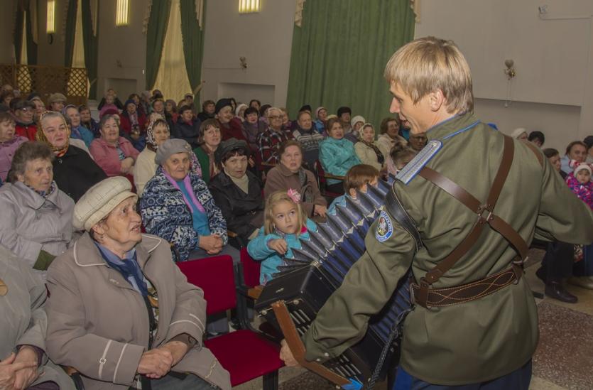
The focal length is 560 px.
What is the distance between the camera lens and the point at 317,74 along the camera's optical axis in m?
12.1

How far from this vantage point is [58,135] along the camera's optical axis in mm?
4379

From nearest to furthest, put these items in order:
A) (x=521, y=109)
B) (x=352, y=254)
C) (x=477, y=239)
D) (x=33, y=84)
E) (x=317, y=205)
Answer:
(x=477, y=239) → (x=352, y=254) → (x=317, y=205) → (x=521, y=109) → (x=33, y=84)

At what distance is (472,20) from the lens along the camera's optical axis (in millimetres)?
9258

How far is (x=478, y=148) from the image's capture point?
1442 mm

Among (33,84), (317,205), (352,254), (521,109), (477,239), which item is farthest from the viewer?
(33,84)

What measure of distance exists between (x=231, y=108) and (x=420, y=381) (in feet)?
27.2

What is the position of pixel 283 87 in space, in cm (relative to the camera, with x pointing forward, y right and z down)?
(1297, -31, -249)

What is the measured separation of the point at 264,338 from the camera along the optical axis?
8.80 feet

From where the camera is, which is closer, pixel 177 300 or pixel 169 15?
pixel 177 300

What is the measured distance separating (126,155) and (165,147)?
286cm

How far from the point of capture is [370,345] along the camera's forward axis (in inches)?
70.5

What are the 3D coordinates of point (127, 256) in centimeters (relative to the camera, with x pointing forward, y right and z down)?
(231, -70, 26)

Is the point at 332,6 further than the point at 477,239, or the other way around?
the point at 332,6

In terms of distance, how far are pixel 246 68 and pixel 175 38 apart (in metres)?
3.44

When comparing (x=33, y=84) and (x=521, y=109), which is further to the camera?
(x=33, y=84)

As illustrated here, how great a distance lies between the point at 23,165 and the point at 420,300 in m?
2.60

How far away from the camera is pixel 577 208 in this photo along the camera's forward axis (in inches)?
65.0

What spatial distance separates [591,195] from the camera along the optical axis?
16.4 ft

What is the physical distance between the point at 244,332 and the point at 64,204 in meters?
1.43

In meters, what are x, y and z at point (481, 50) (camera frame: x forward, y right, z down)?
(9.17, 3.04, -2.37)

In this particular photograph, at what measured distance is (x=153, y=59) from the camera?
16.4 metres

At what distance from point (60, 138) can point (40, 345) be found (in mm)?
2697
